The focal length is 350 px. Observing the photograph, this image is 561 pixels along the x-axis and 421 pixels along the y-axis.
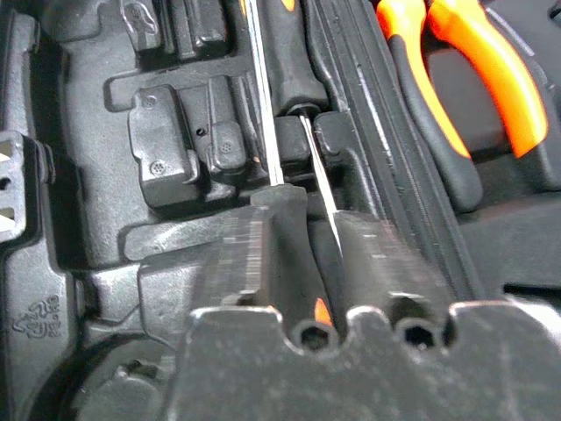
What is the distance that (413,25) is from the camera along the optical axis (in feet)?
0.479

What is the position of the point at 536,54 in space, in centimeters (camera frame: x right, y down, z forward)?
(10.6, -6.2, 14.0)

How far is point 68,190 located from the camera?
0.448 ft

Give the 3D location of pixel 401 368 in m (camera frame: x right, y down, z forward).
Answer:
(0.018, 0.023, 0.049)

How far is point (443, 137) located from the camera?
0.426ft

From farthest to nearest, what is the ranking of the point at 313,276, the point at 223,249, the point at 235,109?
the point at 235,109, the point at 313,276, the point at 223,249

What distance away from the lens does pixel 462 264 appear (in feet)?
0.374

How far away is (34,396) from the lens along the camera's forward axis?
0.360ft

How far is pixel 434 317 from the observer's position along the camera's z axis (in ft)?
0.209

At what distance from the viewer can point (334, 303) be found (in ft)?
0.373

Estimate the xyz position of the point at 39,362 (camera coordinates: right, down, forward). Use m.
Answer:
(-0.077, 0.051, 0.112)

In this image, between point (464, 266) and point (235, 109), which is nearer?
point (464, 266)

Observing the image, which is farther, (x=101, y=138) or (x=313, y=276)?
(x=101, y=138)

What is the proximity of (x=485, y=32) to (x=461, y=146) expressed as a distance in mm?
55

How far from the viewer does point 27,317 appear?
4.51 inches

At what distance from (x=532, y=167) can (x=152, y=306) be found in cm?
14.9

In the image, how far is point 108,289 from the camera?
0.122 m

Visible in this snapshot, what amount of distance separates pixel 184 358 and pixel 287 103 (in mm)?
109

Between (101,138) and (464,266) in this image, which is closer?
(464,266)

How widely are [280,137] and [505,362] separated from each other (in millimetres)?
102

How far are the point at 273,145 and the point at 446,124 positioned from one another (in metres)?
0.066

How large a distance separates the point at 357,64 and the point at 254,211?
8.0 cm

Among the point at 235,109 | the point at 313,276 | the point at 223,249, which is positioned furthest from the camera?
the point at 235,109
